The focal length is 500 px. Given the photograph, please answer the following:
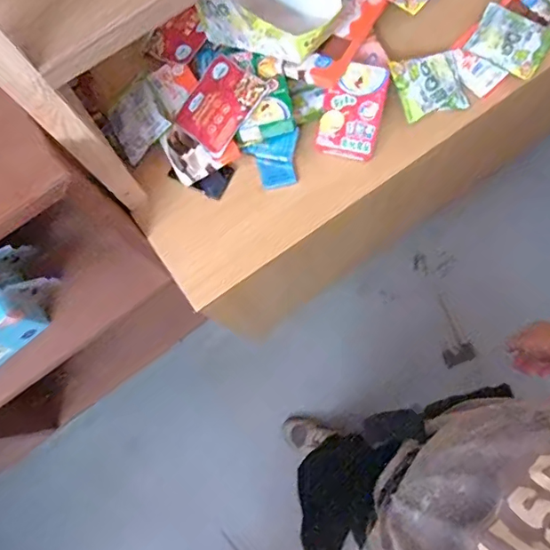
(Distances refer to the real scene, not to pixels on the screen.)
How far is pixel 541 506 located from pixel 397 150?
0.646 m

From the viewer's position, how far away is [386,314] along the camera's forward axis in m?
1.558

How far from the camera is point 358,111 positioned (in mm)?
759

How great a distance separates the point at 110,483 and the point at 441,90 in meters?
1.443

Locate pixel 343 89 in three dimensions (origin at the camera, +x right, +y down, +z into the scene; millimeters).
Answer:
(106, -287, 761)

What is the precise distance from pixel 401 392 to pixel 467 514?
1290mm

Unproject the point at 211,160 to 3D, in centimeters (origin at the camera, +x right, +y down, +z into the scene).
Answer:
(-9.7, -17.6, 76.4)

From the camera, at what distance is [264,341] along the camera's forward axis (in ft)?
5.414

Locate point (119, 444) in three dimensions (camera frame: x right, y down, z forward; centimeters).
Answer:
(-48.5, 53.1, 157.8)

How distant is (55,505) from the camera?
4.831ft

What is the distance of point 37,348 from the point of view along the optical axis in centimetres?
116.4

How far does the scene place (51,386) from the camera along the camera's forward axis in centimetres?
150.5

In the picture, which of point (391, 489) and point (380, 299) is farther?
point (380, 299)

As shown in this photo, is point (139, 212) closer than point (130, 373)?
Yes

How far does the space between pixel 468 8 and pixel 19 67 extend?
0.763 m

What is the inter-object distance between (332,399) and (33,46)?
1344mm

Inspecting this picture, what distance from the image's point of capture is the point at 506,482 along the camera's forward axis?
1.044ft

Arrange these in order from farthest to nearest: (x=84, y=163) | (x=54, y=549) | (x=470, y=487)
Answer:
(x=54, y=549), (x=84, y=163), (x=470, y=487)

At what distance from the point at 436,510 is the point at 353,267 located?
4.062ft

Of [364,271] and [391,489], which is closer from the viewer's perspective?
[391,489]

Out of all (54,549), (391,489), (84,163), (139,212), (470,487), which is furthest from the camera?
(54,549)

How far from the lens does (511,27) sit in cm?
79.5

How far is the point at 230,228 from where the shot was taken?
0.844 meters
